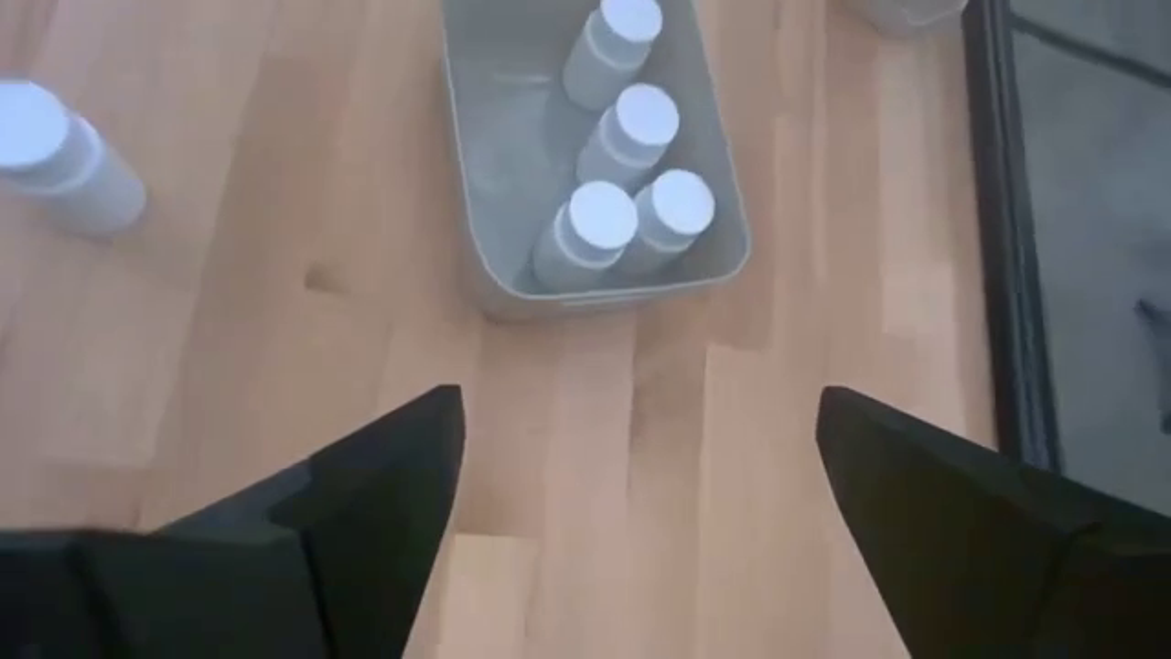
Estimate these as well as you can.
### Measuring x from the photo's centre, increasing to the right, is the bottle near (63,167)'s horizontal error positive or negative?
negative

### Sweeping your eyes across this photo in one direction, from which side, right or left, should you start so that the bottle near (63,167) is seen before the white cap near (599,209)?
left

